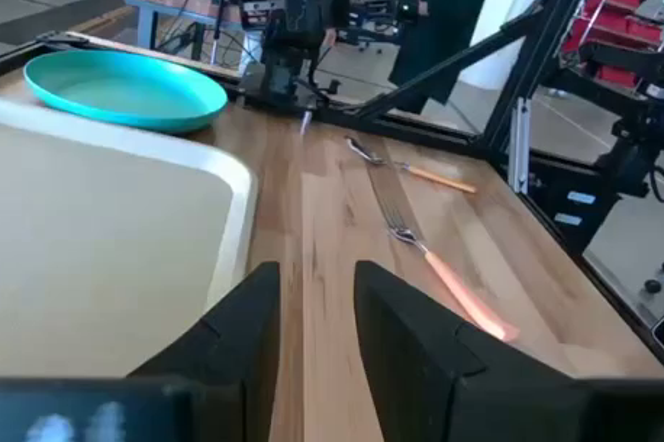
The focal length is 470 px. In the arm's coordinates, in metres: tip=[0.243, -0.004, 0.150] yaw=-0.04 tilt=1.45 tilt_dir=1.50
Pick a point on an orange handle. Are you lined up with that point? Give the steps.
Orange handle: pixel (484, 316)
Spot straight below the gripper: below the picture
Offset right in the picture ≈ 0.195 m
Offset up in the picture ≈ 0.212 m
Picture right, in the arm's axes = (cos(yaw), sin(yaw)) = (cos(-0.04), sin(-0.04)) = (0.999, -0.040)
Picture up, in the arm's axes = (-sin(yaw), cos(yaw)) = (0.040, 0.999)
Move = offset right × picture right + offset up × picture up = 0.195 × (0.999, -0.040) + 0.212 × (0.040, 0.999) = (0.203, 0.204) m
New position = tip + move = (0.243, -0.004) + (0.203, 0.204) = (0.446, 0.200) m
Distance to move = √(0.203² + 0.204²) = 0.288 m
Lined up (within 0.02 m)? 0.288 ≥ 0.02, so no
